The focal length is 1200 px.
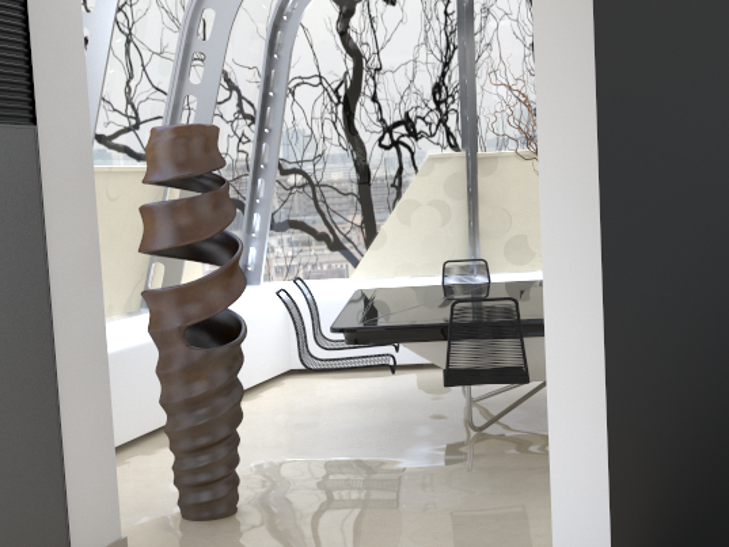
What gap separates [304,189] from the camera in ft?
33.1

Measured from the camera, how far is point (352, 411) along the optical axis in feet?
26.6

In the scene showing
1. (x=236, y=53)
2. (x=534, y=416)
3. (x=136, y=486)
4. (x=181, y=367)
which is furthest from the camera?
(x=236, y=53)

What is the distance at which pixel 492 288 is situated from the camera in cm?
836

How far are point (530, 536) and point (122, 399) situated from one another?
304 cm

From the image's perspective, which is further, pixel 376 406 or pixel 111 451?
pixel 376 406

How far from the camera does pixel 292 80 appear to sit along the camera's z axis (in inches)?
385

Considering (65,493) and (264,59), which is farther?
(264,59)

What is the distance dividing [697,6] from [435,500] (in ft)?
14.3

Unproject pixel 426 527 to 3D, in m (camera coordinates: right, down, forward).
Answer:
(0.27, 1.12, 5.26)

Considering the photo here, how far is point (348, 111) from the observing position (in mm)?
9850

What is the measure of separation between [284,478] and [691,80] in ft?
16.2

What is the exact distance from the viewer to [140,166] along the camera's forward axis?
7.88m

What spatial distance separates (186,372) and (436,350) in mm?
1830

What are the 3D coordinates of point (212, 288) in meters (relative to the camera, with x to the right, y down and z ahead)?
(-0.69, 0.07, 5.41)

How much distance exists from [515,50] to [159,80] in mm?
3062

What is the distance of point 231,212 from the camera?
5.52 m

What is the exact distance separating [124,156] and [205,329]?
2.39 m

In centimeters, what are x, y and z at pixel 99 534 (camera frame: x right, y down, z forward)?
(-110, 109, 496)

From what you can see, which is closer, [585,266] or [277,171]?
[585,266]

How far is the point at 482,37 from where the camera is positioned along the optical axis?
31.5 ft

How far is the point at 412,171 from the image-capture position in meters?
10.0

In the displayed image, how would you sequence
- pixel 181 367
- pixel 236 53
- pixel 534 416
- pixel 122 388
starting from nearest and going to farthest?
pixel 181 367
pixel 122 388
pixel 534 416
pixel 236 53
